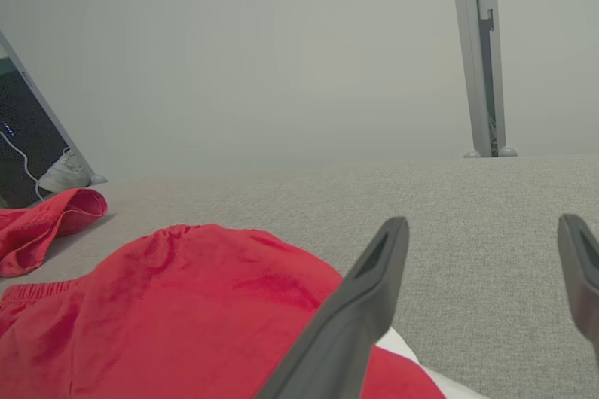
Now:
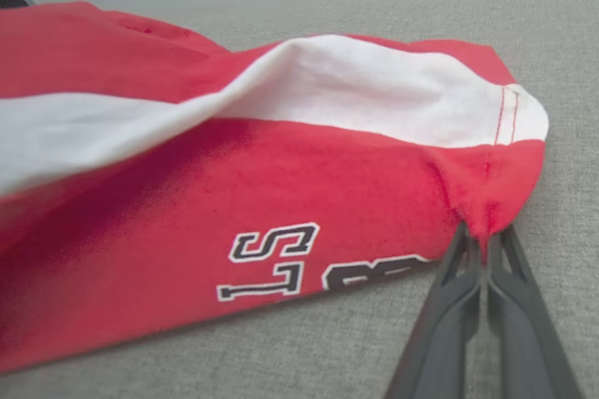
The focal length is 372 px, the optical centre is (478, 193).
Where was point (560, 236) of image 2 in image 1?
[496, 312]
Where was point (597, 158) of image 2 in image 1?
[516, 274]
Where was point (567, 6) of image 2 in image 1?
[506, 188]
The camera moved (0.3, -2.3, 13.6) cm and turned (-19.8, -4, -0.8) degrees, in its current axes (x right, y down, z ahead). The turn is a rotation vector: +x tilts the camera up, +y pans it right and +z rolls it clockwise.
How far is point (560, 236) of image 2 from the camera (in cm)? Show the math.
In image 1: (496, 312)
Lens distortion: small
With the camera's turn undone = (496, 312) rotated by (19.8, 4, 0.8) degrees = (520, 180)
Parallax in y = 180 − 236 = -56 px
Pixels from centre = 180 − 193 = -13 px
Depth = (focal length × move down − pixels from centre × move ahead) ÷ parallax = (372 × (-2.3) − (-13) × 13.6) ÷ (-56) = (-855.6 − (-176.8)) ÷ (-56) = -678.8 ÷ (-56) = 12.1 cm
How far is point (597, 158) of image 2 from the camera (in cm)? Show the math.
In image 1: (516, 274)
Lens distortion: small
With the camera's turn undone = (516, 274) rotated by (19.8, 4, 0.8) degrees = (542, 145)
Parallax in x = 542 − 597 = -55 px
Pixels from centre = 542 − 478 = 64 px
Depth = (focal length × move right − pixels from centre × move ahead) ÷ parallax = (372 × 0.3 − 64 × 13.6) ÷ (-55) = (111.6 − 870.4) ÷ (-55) = -758.8 ÷ (-55) = 13.8 cm
